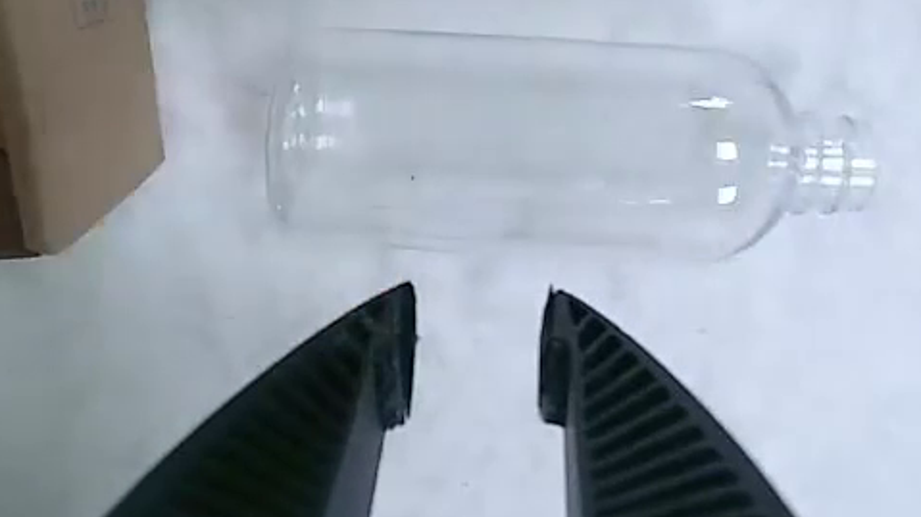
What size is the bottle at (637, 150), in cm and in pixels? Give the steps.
Actual size ≈ 13.5 cm
Opposite edges: (270, 132), (873, 163)
Size in the image = √((873 - 270)² + (163 - 132)²) = 604 px
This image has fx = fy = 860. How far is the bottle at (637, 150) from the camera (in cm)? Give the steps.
Distance from the camera = focal length × actual size / size in the image = 860 × 13.5 / 604 = 19.2 cm
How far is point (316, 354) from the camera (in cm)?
12.0
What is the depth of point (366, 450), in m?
0.115
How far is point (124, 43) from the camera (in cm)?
17.6
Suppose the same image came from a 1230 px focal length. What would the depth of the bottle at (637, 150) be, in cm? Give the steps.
Distance from the camera = focal length × actual size / size in the image = 1230 × 13.5 / 604 = 27.5 cm
